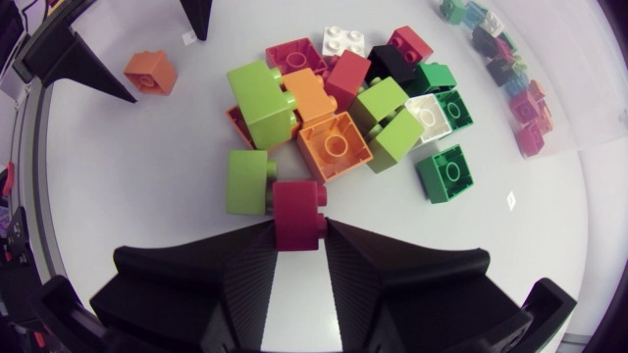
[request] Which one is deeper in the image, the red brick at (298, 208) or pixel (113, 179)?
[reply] Probably pixel (113, 179).
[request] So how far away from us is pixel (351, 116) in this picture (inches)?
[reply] That's 5.4 inches.
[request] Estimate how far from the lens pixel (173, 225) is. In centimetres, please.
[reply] Its depth is about 12.2 centimetres.
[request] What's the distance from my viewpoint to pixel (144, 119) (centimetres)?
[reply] Estimated at 13.7 centimetres.
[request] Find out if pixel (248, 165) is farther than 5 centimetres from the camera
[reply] yes
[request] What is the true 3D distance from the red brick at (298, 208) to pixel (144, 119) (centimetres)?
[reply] ~13.8 centimetres
